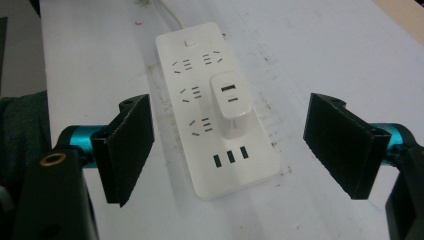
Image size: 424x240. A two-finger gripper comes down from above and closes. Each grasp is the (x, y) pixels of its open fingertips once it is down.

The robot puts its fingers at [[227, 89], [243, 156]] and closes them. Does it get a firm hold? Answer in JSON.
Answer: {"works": false, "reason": "finger_hits_object"}

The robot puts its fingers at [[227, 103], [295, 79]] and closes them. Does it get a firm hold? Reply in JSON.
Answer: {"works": false, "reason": "finger_hits_object"}

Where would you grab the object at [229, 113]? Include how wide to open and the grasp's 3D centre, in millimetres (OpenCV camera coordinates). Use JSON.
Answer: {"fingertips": [[204, 116], [255, 100]], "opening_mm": 55, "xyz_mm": [19, -12, 228]}

